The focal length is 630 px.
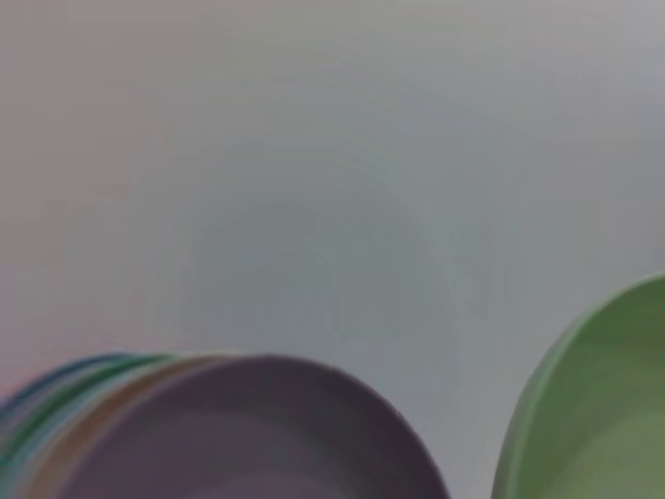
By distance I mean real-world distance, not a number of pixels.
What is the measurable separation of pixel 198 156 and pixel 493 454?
1.041 ft

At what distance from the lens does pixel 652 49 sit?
57.8cm

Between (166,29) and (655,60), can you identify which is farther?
(655,60)

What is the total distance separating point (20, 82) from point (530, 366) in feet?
1.390

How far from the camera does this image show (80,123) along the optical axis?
42.4 centimetres

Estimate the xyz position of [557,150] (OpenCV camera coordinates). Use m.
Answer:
(0.197, -0.087, 0.541)

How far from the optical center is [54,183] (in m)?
0.416

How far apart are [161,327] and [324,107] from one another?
203mm

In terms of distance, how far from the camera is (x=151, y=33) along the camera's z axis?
1.442 ft

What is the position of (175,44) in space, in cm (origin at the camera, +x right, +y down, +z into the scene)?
(-10.5, -14.5, 44.5)

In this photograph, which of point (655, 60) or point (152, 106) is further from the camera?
point (655, 60)

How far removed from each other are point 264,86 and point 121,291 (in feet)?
0.589

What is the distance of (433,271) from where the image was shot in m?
0.500

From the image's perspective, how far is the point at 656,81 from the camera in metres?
0.576

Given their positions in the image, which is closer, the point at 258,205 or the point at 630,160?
the point at 258,205

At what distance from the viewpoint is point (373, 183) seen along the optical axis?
0.491 metres

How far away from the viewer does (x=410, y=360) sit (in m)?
0.487
